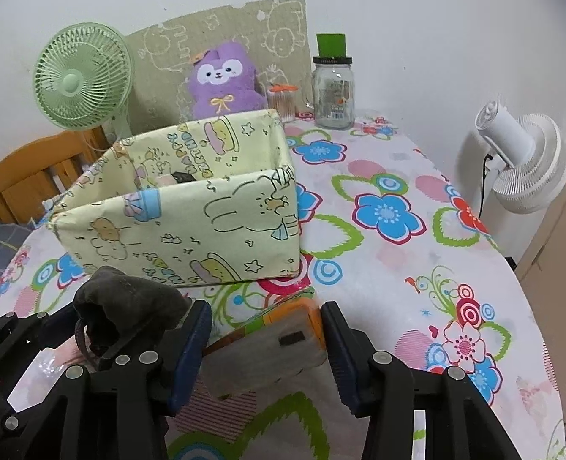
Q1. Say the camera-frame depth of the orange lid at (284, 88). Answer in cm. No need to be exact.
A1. 44 centimeters

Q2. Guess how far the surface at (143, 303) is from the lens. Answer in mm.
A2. 111 millimeters

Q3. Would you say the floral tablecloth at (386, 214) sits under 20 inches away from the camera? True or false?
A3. true

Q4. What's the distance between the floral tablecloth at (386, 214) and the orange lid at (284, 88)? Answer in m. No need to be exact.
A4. 0.33 meters

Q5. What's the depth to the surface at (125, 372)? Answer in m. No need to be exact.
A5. 0.06 meters

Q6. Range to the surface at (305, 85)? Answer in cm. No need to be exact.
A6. 53 centimeters

